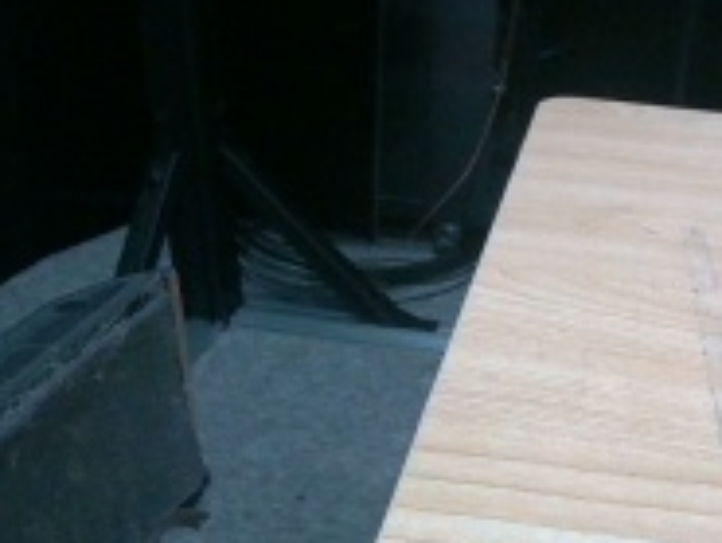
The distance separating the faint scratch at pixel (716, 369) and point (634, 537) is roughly 0.08 metres.
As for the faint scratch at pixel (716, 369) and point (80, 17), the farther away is point (80, 17).
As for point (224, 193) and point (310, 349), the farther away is point (310, 349).
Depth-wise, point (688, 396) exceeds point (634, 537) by 0.05 metres.
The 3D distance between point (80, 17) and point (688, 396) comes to 1.25 metres.
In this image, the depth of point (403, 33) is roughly 1.43 metres.
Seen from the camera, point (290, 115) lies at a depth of 1.48 metres.
